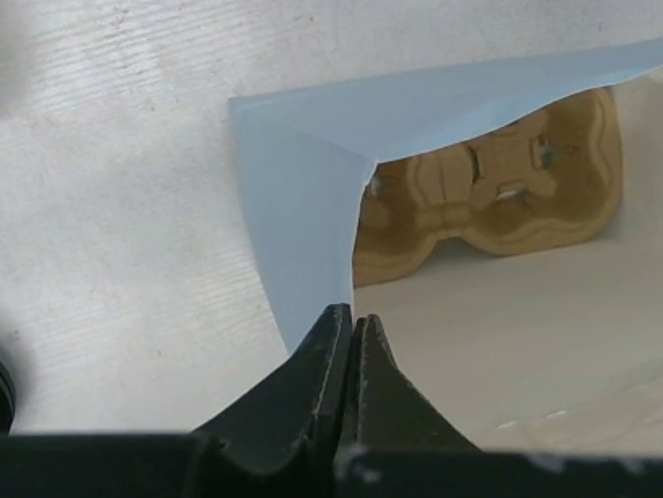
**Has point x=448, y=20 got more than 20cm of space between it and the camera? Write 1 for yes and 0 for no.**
1

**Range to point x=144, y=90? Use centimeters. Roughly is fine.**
37cm

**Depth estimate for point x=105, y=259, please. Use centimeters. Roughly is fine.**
39cm

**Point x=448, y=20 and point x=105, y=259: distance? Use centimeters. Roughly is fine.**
26cm

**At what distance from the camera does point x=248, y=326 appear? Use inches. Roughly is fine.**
16in

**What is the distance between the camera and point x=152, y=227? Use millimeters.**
389mm

